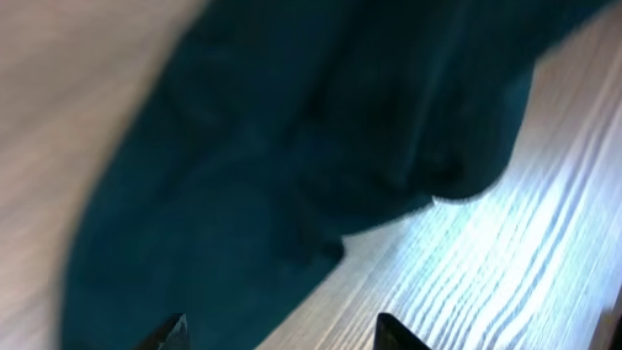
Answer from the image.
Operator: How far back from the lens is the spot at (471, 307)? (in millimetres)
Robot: 347mm
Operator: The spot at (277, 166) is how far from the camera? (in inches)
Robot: 13.1in
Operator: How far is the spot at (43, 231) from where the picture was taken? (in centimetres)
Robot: 26.2cm
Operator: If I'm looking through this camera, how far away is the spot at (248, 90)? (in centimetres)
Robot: 34.3cm
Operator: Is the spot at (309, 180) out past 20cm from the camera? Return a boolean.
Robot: True
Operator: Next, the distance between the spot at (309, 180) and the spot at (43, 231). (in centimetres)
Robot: 20.1cm
